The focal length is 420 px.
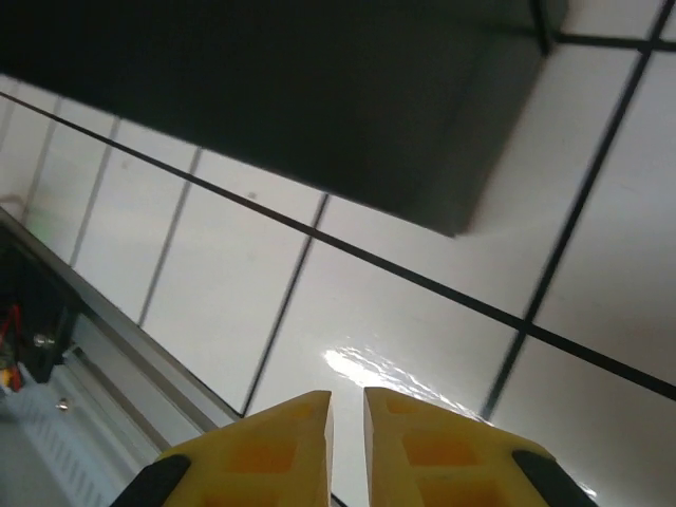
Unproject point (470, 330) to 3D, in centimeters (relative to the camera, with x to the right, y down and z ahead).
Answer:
(4.9, 2.7, 15.4)

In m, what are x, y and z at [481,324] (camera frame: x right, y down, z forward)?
(0.053, 0.024, 0.153)

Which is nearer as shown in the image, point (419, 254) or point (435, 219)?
point (435, 219)

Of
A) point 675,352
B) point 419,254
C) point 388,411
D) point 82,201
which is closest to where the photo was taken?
point 388,411

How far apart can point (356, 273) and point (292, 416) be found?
10.9cm

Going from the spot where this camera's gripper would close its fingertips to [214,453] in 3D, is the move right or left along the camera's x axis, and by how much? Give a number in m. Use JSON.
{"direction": "left", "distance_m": 0.021}

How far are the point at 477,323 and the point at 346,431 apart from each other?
0.072 m

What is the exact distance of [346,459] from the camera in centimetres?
17.5

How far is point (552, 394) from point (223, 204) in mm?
181

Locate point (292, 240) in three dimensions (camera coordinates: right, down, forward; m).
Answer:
(-0.022, -0.009, 0.203)

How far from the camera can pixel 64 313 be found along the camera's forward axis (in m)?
0.296

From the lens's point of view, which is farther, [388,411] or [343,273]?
[343,273]

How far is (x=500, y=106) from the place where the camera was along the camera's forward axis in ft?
0.457

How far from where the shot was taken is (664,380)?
0.123 meters

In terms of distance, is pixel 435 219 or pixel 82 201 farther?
pixel 82 201

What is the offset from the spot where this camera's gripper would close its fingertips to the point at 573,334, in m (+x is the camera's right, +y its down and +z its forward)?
(0.076, -0.009, 0.044)

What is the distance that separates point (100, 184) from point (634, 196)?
1.049 feet

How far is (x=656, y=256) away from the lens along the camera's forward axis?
127 mm

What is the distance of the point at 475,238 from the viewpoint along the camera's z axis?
157mm

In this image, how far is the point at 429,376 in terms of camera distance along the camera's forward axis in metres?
0.160

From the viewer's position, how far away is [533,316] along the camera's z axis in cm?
14.4

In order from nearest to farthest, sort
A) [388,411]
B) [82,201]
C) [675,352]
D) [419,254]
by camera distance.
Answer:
[388,411]
[675,352]
[419,254]
[82,201]

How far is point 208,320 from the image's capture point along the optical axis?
228 mm

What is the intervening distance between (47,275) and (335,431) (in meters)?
0.268

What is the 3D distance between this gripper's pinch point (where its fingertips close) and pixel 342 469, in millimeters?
99

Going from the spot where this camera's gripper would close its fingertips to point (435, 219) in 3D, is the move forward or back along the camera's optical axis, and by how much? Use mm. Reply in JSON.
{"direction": "forward", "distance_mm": 47}

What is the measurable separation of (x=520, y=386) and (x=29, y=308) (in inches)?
13.82
